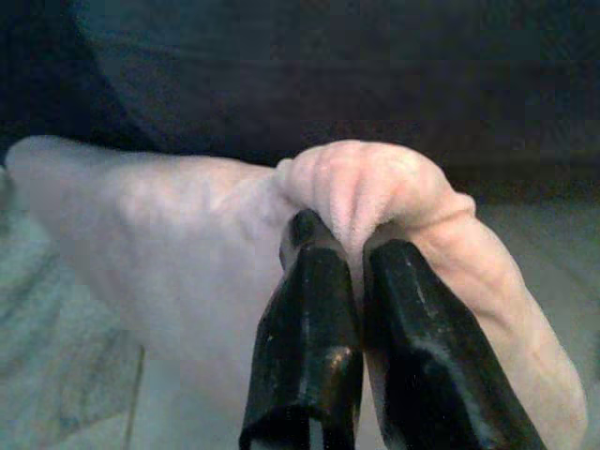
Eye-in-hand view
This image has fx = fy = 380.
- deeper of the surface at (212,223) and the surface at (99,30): the surface at (99,30)
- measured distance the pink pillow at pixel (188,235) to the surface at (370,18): 144mm
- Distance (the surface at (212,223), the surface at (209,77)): 94mm
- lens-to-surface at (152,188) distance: 212mm
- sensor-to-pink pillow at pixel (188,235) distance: 189mm
